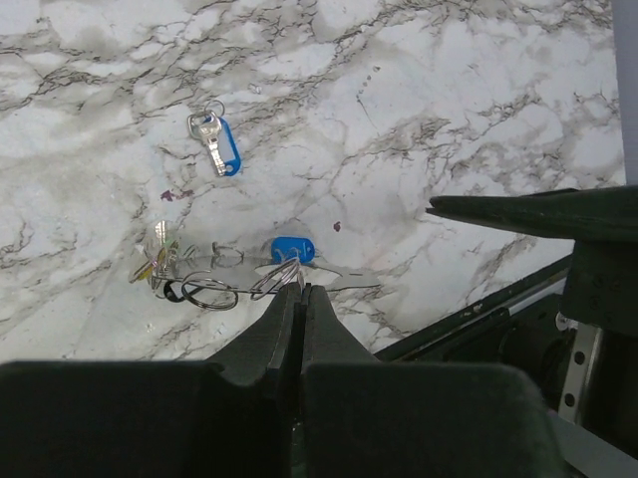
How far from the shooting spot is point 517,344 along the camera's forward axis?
447 mm

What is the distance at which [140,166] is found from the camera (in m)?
0.300

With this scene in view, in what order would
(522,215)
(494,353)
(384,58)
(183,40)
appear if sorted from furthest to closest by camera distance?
(494,353) > (384,58) > (183,40) > (522,215)

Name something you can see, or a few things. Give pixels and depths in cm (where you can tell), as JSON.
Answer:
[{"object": "desk", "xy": [449, 119], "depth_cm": 41.4}, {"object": "keyring", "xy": [269, 284]}]

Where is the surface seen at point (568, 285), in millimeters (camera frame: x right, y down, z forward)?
(116, 20, 182)

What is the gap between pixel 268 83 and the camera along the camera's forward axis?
13.11 inches

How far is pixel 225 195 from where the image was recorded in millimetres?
329

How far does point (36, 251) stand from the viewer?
0.279 m

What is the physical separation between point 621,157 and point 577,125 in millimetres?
107

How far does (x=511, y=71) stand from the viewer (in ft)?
1.452

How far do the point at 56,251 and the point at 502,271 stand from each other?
454 mm

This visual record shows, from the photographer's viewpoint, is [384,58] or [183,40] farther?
[384,58]

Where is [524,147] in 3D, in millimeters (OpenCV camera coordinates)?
(242, -115, 463)

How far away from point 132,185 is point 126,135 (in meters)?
0.038

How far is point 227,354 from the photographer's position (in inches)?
3.28

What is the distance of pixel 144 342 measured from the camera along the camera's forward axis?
0.314 m

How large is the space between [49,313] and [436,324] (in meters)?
0.364

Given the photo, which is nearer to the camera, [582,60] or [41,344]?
[41,344]
